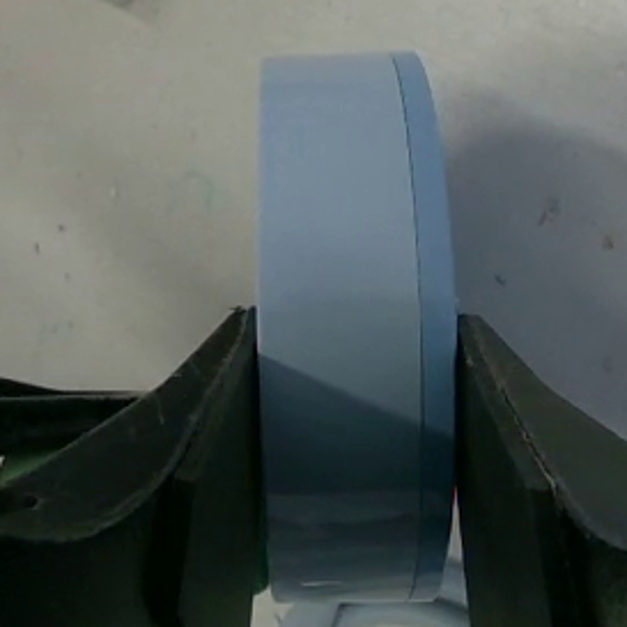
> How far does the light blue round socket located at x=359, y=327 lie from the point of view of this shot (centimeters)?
12.3 centimeters
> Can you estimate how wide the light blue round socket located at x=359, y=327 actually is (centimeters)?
2.7 centimeters
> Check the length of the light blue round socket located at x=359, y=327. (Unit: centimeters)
8.6 centimeters
